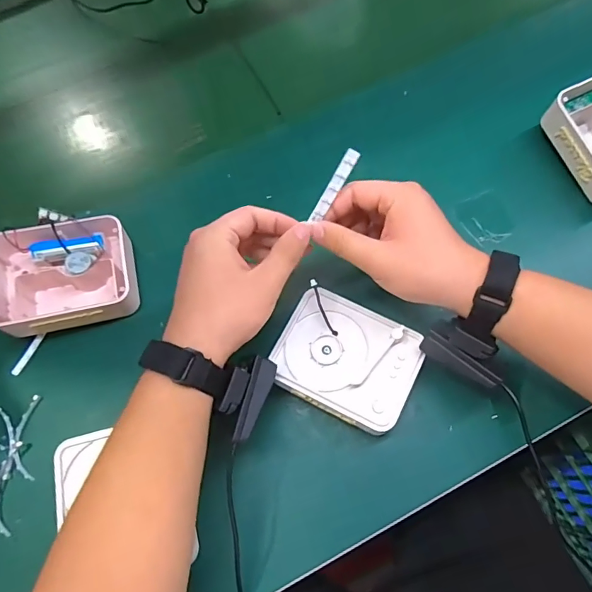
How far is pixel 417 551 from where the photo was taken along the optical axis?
564mm

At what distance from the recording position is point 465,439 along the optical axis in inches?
15.44

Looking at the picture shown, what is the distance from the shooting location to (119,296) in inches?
16.88

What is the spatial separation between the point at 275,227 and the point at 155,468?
0.205 metres

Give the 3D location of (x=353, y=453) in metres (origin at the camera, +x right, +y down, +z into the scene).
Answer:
(0.056, 0.150, 0.401)

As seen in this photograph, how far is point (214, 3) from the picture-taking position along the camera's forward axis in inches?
30.11

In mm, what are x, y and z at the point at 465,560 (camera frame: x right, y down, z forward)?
(224, 349, 544)

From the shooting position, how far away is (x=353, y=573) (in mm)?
559

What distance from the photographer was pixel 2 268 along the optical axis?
0.453 m

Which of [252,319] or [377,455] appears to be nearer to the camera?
[252,319]

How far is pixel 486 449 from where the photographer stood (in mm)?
386

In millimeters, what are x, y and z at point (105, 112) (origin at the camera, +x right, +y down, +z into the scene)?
(-346, -337, 841)

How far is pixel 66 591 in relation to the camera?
278 mm

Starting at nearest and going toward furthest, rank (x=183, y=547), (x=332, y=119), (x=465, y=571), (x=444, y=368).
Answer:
(x=183, y=547) < (x=444, y=368) < (x=465, y=571) < (x=332, y=119)

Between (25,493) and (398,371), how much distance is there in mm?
359

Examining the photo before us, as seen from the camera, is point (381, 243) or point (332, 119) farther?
point (332, 119)

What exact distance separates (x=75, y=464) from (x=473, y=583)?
49.1 centimetres

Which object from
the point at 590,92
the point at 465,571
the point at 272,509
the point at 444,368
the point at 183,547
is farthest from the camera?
the point at 465,571

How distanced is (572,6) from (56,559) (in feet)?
2.699

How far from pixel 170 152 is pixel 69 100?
18.4 centimetres

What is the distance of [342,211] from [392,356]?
5.38 inches

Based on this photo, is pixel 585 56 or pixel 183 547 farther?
pixel 585 56

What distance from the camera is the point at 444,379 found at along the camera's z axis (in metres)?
0.417
